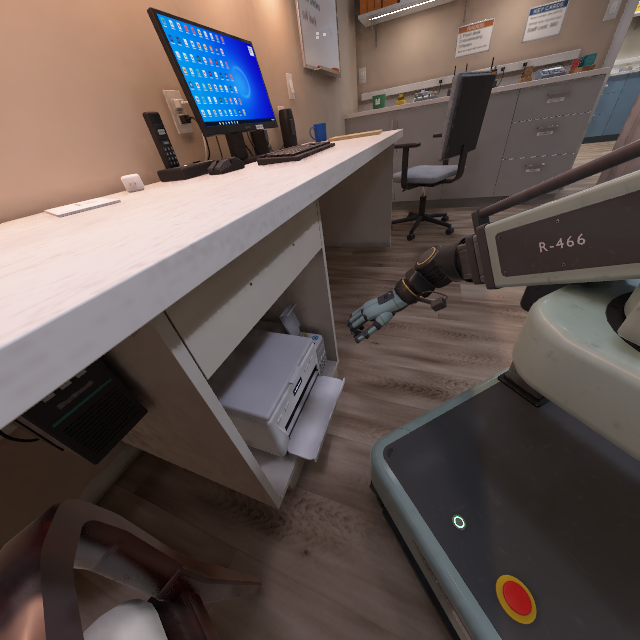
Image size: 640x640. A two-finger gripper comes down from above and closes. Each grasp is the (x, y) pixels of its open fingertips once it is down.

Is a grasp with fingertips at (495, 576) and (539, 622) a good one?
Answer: Yes

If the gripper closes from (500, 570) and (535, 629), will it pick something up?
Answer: Yes

